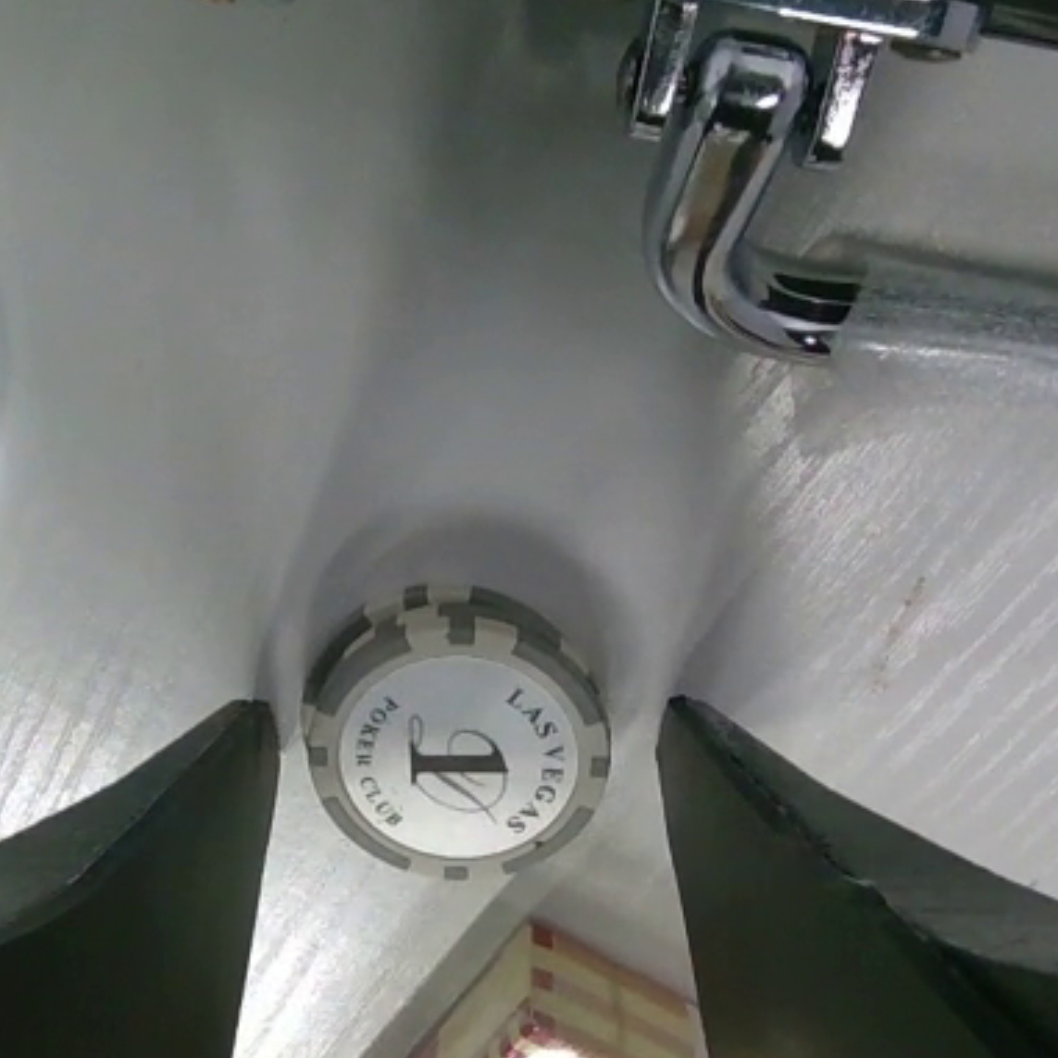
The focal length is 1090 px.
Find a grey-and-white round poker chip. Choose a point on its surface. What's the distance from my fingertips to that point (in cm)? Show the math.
Where the fingertips would meet: at (464, 723), depth ≈ 14.9 cm
Grey-and-white round poker chip: at (456, 731), depth ≈ 14.4 cm
Forward = object depth − fingertip depth = 14.4 − 14.9 = -0.5 cm
Right of the fingertips ≈ -0.1 cm
Down from the fingertips ≈ 0.0 cm
Distance = √(forward² + right² + down²) = √((-0.5)² + (-0.1)² + 0.0²) = 0.5 cm
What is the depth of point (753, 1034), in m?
0.101
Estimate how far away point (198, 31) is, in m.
0.115
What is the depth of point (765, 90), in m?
0.089
